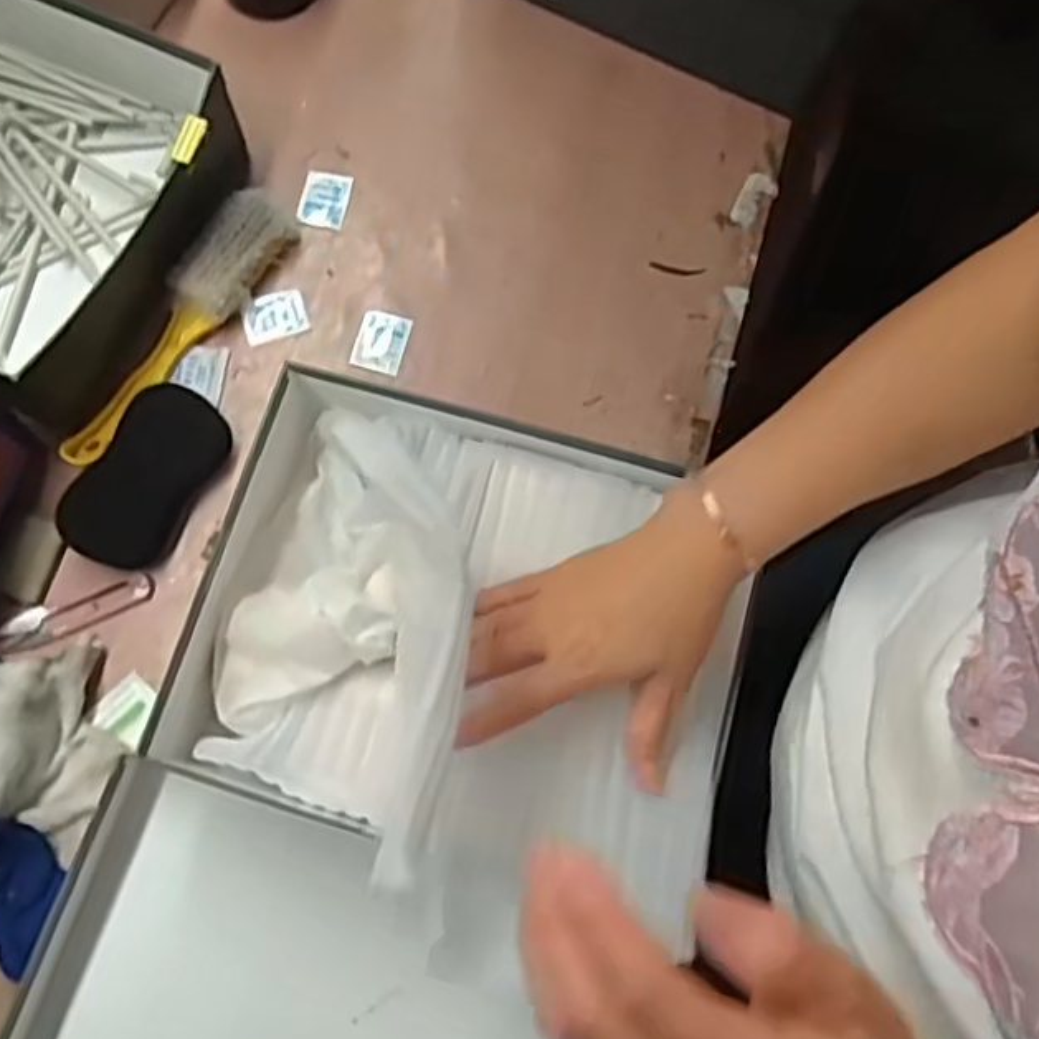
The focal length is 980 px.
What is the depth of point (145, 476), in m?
0.637
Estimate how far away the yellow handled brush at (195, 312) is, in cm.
68.2
